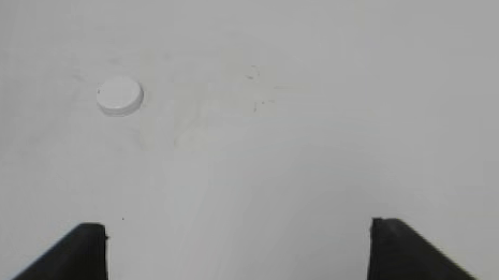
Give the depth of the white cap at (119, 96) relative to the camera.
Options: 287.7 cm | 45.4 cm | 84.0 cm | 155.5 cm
45.4 cm
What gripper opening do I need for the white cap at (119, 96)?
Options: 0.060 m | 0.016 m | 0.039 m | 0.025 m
0.039 m
